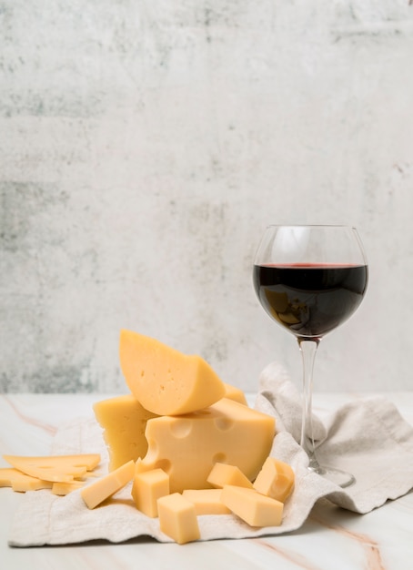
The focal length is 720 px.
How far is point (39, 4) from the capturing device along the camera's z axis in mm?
1406

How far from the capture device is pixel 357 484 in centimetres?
88

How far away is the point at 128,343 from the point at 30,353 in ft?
1.97

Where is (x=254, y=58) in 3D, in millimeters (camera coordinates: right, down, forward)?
(95, -449, 1430)

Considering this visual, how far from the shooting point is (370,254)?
1.49 m

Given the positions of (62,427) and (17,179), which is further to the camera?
(17,179)

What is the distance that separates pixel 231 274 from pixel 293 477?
2.38 feet

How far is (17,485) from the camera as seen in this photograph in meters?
0.85

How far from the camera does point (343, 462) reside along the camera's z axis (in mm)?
966

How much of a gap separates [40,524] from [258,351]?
82cm

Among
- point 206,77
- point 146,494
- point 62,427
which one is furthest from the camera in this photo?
point 206,77

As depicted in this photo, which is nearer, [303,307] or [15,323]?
[303,307]

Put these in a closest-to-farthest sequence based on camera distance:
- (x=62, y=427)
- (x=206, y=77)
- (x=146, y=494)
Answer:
(x=146, y=494) → (x=62, y=427) → (x=206, y=77)

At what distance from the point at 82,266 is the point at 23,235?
0.13 meters

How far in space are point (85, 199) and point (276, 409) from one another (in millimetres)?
654

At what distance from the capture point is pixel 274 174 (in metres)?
1.45

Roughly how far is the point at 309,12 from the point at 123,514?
1.07 m

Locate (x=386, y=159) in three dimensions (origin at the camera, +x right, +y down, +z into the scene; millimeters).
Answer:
(365, -254, 1465)

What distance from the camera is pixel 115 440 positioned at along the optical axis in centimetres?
89

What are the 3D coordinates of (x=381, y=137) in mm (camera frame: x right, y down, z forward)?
(354, -299, 1458)

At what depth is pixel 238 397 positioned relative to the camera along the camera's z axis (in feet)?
3.09

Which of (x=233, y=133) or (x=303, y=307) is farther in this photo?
(x=233, y=133)

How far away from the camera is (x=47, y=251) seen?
1.45 metres
